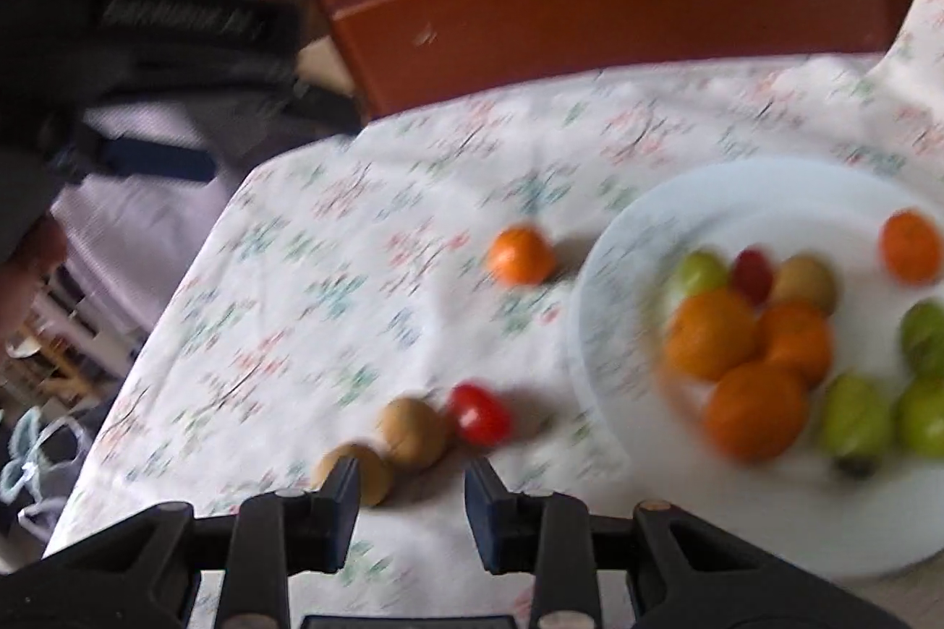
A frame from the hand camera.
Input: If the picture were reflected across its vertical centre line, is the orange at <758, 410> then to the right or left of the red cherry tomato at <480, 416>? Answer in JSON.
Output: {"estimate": "left"}
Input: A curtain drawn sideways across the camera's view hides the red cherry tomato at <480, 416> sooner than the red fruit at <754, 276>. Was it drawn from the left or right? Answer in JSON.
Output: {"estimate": "left"}
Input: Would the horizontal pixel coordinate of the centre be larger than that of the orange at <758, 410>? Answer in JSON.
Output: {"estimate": "no"}
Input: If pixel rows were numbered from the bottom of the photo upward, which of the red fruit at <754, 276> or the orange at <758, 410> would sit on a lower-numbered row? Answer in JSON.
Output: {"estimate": "the orange"}
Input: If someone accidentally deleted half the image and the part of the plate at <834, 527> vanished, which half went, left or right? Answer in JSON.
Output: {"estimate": "right"}
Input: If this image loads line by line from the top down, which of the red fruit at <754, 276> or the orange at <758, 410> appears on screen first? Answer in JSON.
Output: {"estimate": "the red fruit"}
